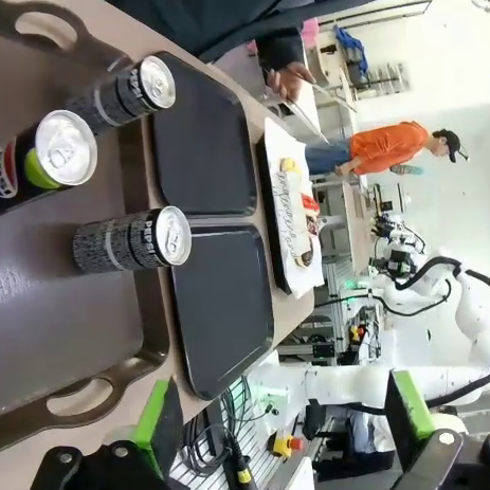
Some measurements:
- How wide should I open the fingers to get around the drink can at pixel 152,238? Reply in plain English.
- In reality, the drink can at pixel 152,238 is 0.046 meters wide.
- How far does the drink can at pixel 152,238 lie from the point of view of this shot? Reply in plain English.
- The drink can at pixel 152,238 is at a depth of 0.305 meters.
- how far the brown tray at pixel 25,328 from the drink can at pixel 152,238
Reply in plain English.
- The real-world distance between the brown tray at pixel 25,328 and the drink can at pixel 152,238 is approximately 0.144 meters.
